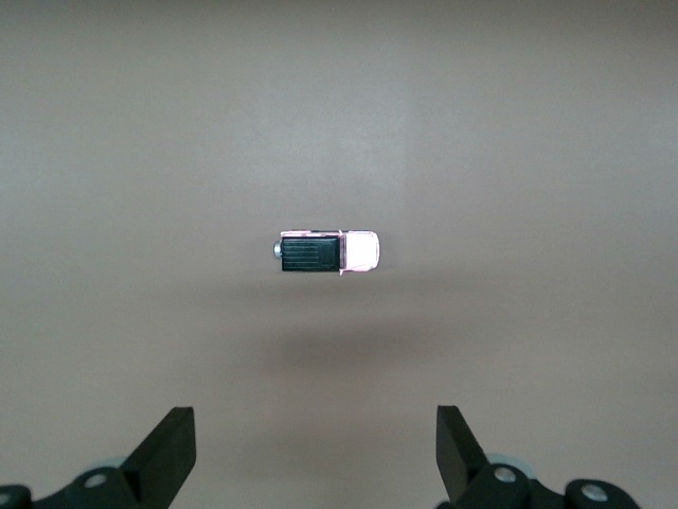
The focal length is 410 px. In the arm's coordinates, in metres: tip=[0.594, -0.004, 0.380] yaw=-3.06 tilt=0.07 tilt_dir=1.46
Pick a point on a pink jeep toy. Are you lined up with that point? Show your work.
Pink jeep toy: pixel (327, 251)
Where the gripper would land: (337, 265)
Error right in the picture ~ -0.012 m
Error up in the picture ~ 0.017 m
Picture right, in the arm's axes = (cos(yaw), sin(yaw)) = (cos(-3.06), sin(-3.06)) = (-0.997, -0.082)
Picture up, in the arm's axes = (-sin(yaw), cos(yaw)) = (0.082, -0.997)
Move = error right * picture right + error up * picture up = -0.012 * (-0.997, -0.082) + 0.017 * (0.082, -0.997) = (0.013, -0.016) m
Goal = tip + move = (0.594, -0.004) + (0.013, -0.016) = (0.607, -0.020) m
Length of the move = sqrt(0.013**2 + (-0.016)**2) = 0.021 m
Lined up (within 0.02 m)? 0.021 >= 0.02, so no
